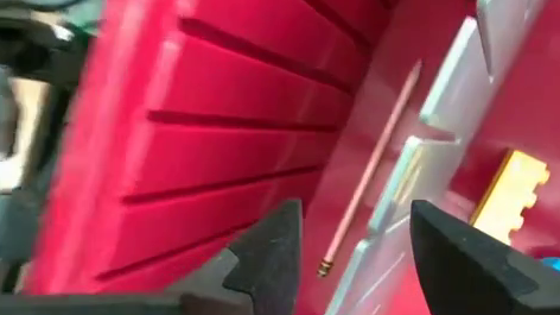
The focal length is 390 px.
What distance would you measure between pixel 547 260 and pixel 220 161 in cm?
21.7

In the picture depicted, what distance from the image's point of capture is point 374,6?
248 mm

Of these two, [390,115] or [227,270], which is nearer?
[227,270]

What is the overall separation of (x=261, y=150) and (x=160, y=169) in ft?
0.226

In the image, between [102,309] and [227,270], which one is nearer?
[102,309]

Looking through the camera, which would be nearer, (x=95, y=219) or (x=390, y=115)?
(x=95, y=219)

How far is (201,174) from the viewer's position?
0.573 ft

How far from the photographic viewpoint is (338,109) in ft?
0.914

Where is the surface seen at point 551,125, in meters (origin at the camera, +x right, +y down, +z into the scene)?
(0.177, -0.021, 0.231)

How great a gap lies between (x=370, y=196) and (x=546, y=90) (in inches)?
5.62

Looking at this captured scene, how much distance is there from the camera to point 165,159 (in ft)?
0.497

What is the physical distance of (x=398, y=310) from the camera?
0.282 metres

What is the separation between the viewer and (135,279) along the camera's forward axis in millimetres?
167

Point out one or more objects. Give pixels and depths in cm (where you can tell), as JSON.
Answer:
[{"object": "divider", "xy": [458, 65]}, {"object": "thin pen-like stick", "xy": [373, 161], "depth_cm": 29.4}, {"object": "orange block", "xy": [511, 188], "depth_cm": 22.5}]

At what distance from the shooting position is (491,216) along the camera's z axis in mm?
231

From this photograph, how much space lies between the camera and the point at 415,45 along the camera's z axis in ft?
0.896

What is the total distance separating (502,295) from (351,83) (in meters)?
0.232

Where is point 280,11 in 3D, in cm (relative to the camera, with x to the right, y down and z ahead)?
(0.1, -6.5, 16.9)
